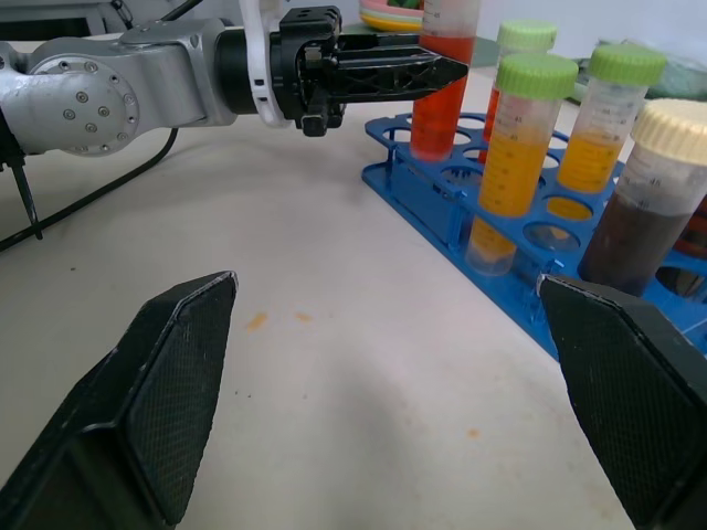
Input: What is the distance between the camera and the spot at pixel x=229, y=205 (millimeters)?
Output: 311 millimeters, roughly.
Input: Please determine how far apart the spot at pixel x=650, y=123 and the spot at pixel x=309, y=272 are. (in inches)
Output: Best guess: 7.0 inches.
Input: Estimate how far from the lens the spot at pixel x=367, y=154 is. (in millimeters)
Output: The spot at pixel x=367, y=154 sits about 386 millimeters away.
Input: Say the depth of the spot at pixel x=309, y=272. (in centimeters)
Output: 25.9 centimeters or so.
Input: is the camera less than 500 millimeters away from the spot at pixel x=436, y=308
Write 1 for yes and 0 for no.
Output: 1
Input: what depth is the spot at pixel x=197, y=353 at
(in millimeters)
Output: Close to 76 millimeters.
